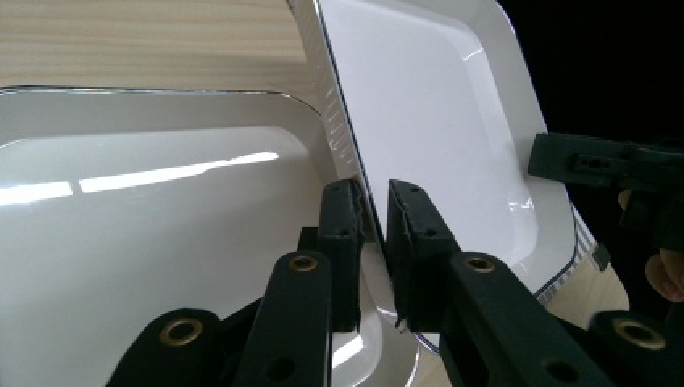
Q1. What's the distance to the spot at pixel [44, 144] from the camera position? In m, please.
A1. 0.130 m

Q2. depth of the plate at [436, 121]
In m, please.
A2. 0.172 m

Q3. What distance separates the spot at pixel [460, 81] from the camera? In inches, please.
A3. 7.5 in

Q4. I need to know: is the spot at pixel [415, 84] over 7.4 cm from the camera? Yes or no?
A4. yes

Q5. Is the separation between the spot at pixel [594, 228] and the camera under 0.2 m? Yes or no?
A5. no

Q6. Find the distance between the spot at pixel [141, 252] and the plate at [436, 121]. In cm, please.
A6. 14.2 cm

